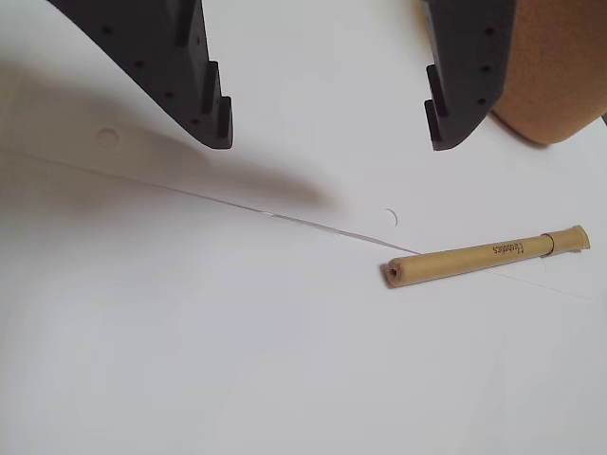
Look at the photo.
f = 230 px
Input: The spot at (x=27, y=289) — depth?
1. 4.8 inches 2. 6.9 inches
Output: 1.
